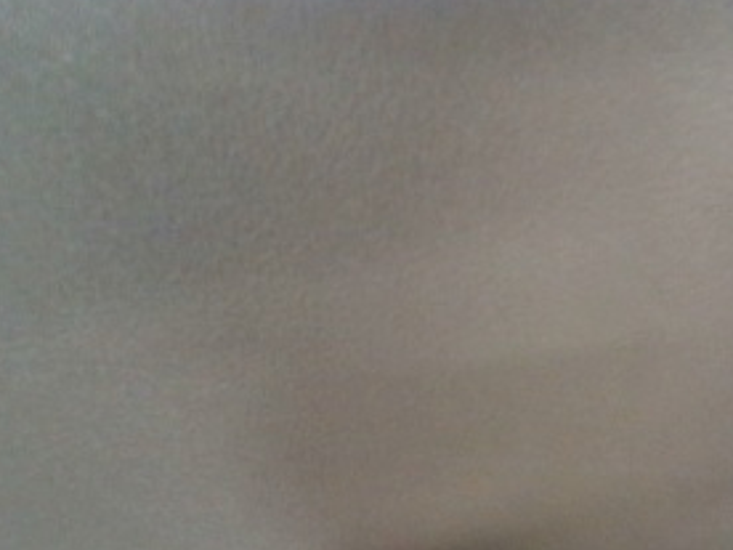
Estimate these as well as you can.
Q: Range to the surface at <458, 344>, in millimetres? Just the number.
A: 124
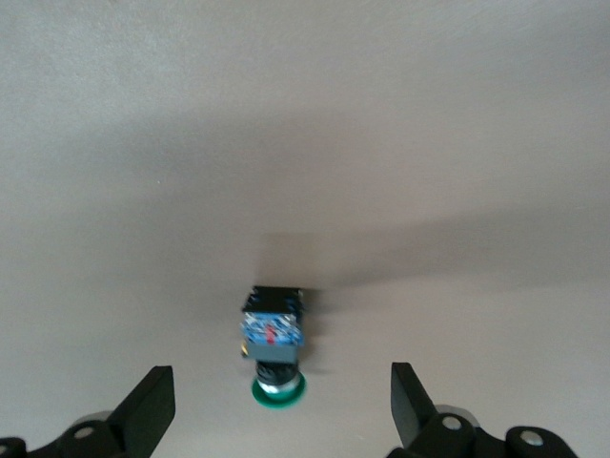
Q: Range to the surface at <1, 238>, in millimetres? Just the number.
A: 249
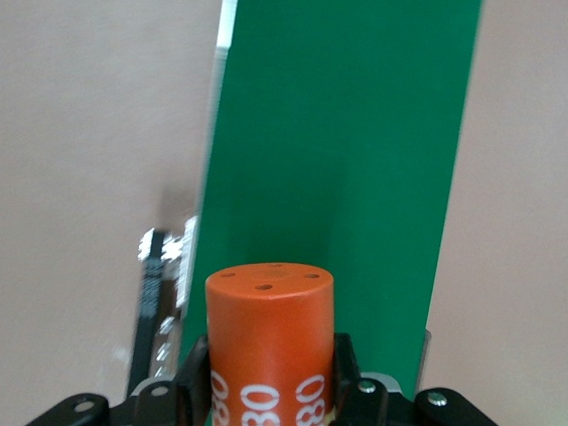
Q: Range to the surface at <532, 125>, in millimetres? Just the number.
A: 336
